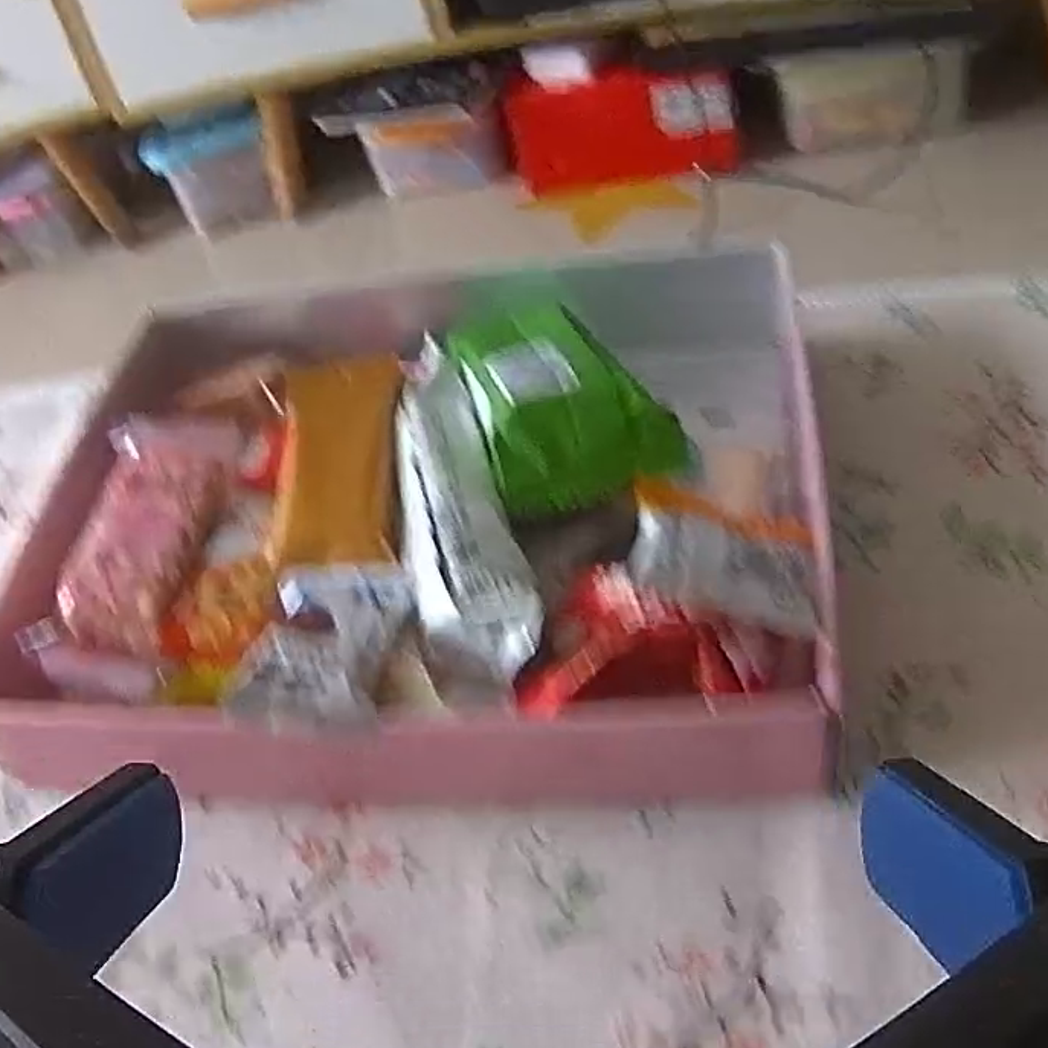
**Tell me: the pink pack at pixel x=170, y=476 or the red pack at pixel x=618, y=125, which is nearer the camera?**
The pink pack

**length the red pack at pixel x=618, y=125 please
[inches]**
~8.8 in

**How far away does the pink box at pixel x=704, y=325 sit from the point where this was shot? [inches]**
~15.9 in

